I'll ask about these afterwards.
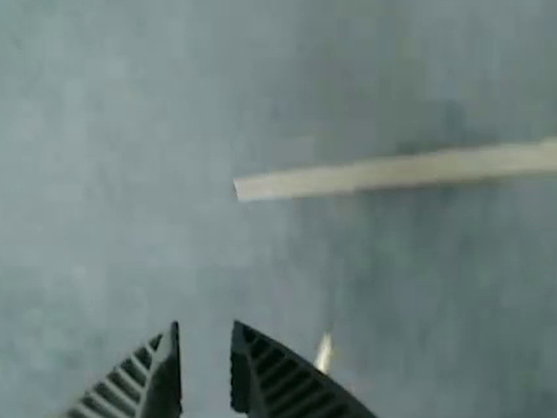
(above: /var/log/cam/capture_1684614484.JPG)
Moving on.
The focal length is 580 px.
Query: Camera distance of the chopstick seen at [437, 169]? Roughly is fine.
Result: 276 mm
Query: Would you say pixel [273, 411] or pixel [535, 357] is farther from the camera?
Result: Pixel [535, 357]
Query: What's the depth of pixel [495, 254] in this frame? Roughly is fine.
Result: 267 mm
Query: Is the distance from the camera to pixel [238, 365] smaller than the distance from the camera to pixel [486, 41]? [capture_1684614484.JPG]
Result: Yep
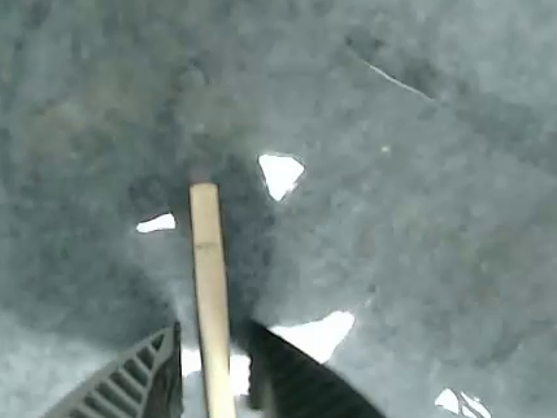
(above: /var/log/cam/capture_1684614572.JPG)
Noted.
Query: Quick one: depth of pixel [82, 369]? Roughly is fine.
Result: 108 mm
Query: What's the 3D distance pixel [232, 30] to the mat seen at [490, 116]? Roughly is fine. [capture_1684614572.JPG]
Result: 48 mm
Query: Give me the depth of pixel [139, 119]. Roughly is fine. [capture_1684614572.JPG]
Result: 91 mm
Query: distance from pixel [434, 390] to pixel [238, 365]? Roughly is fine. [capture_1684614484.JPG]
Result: 171 mm
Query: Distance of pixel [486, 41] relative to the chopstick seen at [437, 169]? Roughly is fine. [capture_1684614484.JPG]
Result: 62 mm
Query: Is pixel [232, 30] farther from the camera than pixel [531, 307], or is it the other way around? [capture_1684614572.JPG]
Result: Pixel [531, 307]
